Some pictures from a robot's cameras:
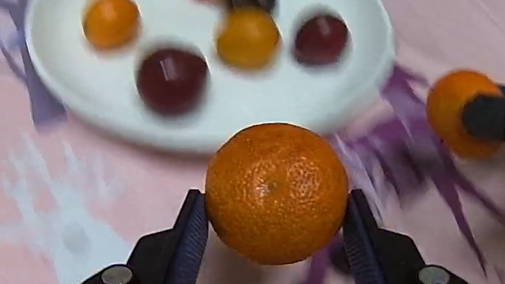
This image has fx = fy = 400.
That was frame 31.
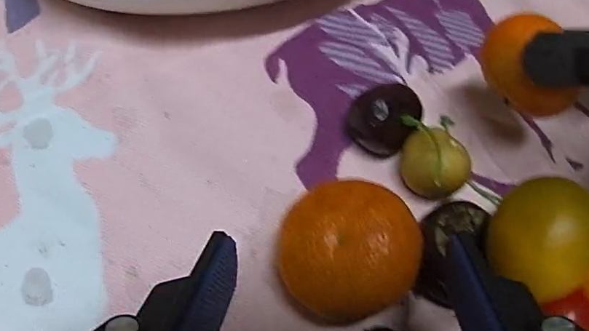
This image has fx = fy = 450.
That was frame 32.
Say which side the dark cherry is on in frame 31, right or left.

Left

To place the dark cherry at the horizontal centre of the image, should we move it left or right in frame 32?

Left

